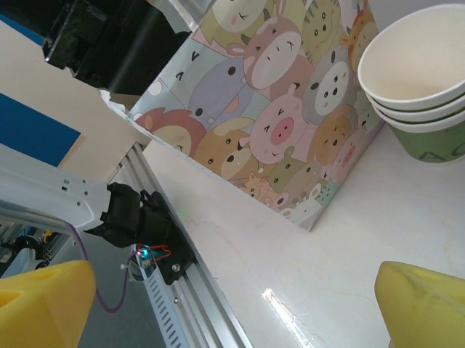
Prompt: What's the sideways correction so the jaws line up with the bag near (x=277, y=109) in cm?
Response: right: 3.4 cm

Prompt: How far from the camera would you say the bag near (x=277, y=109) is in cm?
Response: 23.0 cm

